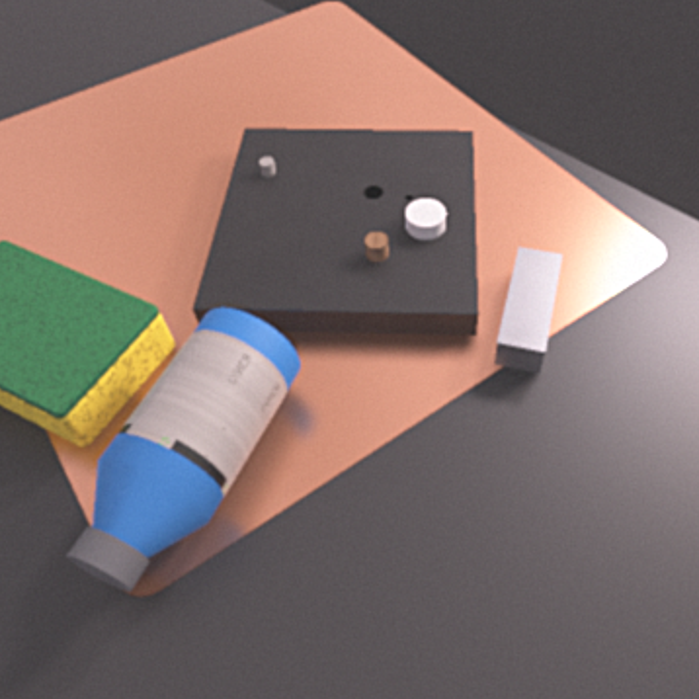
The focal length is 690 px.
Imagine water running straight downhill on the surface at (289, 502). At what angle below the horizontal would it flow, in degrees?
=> 5 degrees
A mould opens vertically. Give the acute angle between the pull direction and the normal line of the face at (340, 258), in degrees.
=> 0 degrees
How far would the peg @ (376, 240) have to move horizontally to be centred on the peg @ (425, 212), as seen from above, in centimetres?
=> 3.7 cm
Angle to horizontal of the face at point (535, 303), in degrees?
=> 0 degrees
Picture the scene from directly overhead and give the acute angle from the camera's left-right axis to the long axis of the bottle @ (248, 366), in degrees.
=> 65 degrees
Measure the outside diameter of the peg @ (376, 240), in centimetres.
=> 1.3 cm
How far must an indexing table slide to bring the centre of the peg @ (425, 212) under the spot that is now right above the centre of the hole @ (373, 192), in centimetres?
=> 4.5 cm
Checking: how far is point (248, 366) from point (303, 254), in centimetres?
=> 10.5 cm
